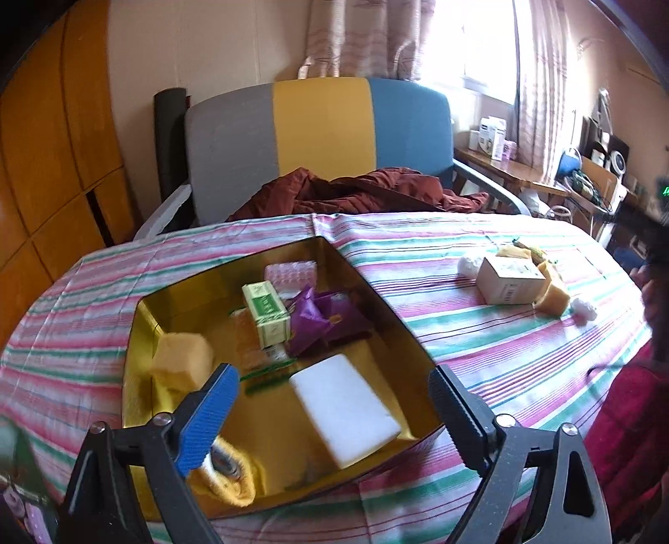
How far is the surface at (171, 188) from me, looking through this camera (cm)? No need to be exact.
89 cm.
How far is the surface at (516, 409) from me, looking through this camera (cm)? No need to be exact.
20 cm.
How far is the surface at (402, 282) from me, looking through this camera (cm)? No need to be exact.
35 cm.
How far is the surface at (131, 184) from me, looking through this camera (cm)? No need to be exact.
99 cm.
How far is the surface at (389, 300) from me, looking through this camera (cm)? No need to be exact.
32 cm.
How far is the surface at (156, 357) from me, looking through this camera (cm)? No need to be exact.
22 cm.
